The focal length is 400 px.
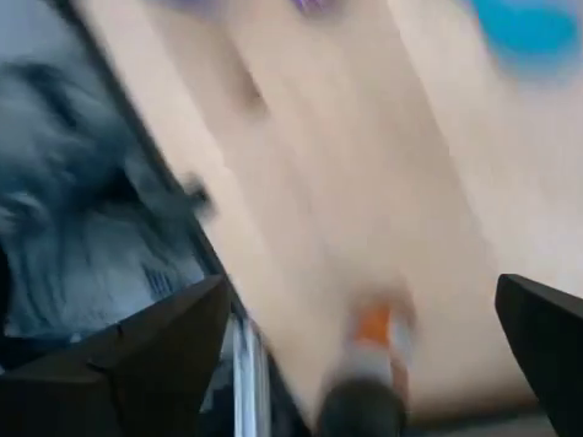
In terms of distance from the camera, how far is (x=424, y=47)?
220 mm

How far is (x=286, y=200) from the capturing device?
27.9 centimetres

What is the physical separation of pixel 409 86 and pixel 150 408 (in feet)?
0.704

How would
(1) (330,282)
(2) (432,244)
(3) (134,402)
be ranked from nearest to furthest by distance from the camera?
(3) (134,402) → (2) (432,244) → (1) (330,282)

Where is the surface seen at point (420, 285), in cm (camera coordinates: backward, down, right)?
(-25.8, 4.5, 8.6)

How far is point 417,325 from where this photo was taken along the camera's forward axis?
26.6 cm

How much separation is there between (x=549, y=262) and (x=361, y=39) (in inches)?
6.82

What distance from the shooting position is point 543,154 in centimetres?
21.0

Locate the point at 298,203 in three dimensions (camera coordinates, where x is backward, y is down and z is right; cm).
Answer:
(-27.6, -1.1, 0.6)

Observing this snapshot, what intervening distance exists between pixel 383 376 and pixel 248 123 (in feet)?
0.594

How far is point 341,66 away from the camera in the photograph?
0.241m

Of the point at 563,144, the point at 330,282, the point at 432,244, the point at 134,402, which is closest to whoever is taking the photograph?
the point at 134,402

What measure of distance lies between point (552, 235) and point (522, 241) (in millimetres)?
17

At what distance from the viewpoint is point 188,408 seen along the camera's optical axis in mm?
85

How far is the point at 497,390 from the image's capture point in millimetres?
256

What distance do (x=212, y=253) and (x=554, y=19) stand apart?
263 mm

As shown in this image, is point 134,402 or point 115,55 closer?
point 134,402

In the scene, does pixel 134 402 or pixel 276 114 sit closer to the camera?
pixel 134 402

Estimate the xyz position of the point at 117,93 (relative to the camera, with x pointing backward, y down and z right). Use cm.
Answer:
(-30.9, -9.3, -13.0)

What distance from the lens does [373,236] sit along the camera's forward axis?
26.2cm

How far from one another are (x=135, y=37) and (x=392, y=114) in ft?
0.625

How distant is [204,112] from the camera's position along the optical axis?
0.936 feet

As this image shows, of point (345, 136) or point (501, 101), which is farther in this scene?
point (345, 136)
